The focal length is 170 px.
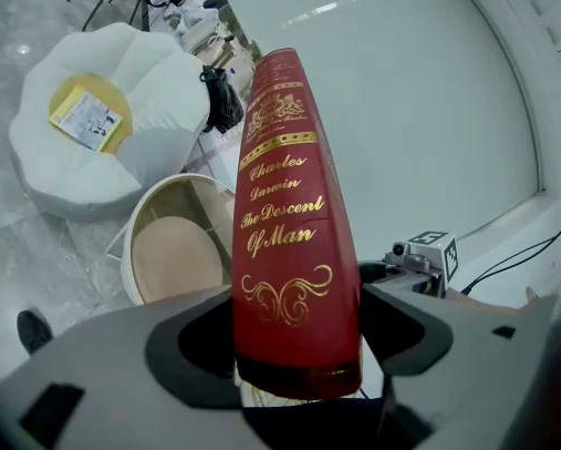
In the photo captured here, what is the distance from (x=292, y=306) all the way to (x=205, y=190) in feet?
2.33

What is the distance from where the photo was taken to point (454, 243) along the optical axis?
0.17 meters

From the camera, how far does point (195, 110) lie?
55.3 centimetres

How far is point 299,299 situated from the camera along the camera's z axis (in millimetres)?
64

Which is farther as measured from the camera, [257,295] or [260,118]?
[260,118]

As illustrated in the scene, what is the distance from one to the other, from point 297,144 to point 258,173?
2.6 centimetres

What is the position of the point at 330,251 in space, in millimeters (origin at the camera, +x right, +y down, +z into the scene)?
(20, 11, 67)

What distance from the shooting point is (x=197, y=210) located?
2.520 feet

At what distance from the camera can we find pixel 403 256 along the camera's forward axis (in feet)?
0.69

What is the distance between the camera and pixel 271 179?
0.271 feet

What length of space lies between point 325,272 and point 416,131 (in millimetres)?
1075

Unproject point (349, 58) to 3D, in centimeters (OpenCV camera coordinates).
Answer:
(35.4, -92.8, 61.2)

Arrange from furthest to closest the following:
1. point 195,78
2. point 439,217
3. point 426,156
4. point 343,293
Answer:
point 439,217, point 426,156, point 195,78, point 343,293

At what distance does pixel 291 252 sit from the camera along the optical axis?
0.228ft

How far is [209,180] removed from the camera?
0.63 meters

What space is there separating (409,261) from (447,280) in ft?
0.20

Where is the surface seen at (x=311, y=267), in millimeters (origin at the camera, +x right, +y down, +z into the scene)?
(12, 17, 66)

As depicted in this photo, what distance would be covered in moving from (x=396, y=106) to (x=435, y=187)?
1.749 feet

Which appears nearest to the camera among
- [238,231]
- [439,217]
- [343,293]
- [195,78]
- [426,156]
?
[343,293]

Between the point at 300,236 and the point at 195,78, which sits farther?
the point at 195,78

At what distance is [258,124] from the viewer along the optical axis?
0.319 ft

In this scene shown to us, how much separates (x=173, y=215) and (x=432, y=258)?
2.901 feet

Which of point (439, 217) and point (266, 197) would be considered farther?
point (439, 217)
